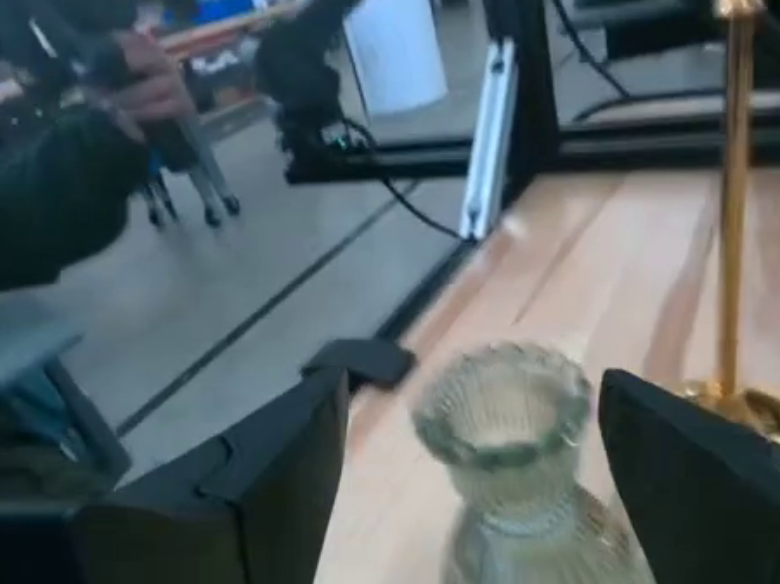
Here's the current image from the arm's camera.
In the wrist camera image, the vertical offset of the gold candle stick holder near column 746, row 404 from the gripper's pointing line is 4.5 centimeters down.
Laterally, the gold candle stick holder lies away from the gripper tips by 9.7 centimeters to the right.
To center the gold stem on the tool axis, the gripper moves 6.3 centimeters to the right and 6.3 centimeters up.
